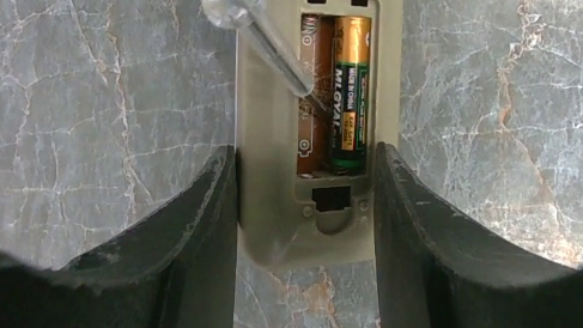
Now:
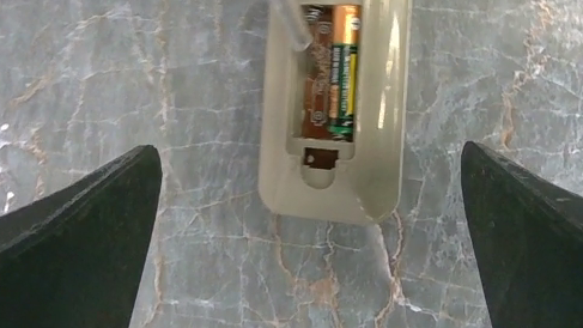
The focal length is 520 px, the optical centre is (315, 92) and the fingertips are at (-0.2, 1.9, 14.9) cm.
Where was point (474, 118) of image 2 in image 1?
[468, 97]
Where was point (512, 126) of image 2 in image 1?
[510, 103]
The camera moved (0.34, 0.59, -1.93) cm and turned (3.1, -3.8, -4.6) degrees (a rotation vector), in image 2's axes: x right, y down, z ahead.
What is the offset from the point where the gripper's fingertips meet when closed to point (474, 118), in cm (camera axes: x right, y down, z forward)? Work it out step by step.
Same point in image 1: (468, 97)
Lens distortion: small
Without the rotation = (468, 97) rotated by (-3.1, 3.8, 4.6) degrees = (505, 140)
Shift in x = 505 - 474 = 31 px
Pixels from centre = 505 - 315 = 190 px
Depth = (focal length * move right - pixels from centre * move ahead) / shift = (520 * 0.34 - 190 * (-1.93)) / 31 = (176.8 - (-366.7)) / 31 = 543.5 / 31 = 17.5 cm
Right of the camera = (x - centre x) * depth / focal length = (474 - 315) * 17.5 / 520 = 5.4 cm
Down from the camera = (y - centre y) * depth / focal length = (118 - 92) * 17.5 / 520 = 0.9 cm
Offset = (right, down, depth) - fingertips = (5.4, 0.9, 17.5) - (-0.2, 1.9, 14.9) = (5.6, -1.0, 2.6) cm
Would the fingertips close on that exact spot? no
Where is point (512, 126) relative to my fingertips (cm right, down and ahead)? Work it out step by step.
Same point in image 1: (510, 103)
Lens distortion: small
Without the rotation = (510, 103) rotated by (-3.1, 3.8, 4.6) degrees = (548, 149)
Shift in x = 548 - 512 = 36 px
Pixels from centre = 548 - 315 = 233 px
Depth = (focal length * move right - pixels from centre * move ahead) / shift = (520 * 0.34 - 233 * (-1.93)) / 36 = (176.8 - (-449.69)) / 36 = 626.49 / 36 = 17.4 cm
Right of the camera = (x - centre x) * depth / focal length = (512 - 315) * 17.4 / 520 = 6.6 cm
Down from the camera = (y - centre y) * depth / focal length = (126 - 92) * 17.4 / 520 = 1.1 cm
Offset = (right, down, depth) - fingertips = (6.6, 1.1, 17.4) - (-0.2, 1.9, 14.9) = (6.8, -0.8, 2.5) cm
Would the fingertips close on that exact spot? no
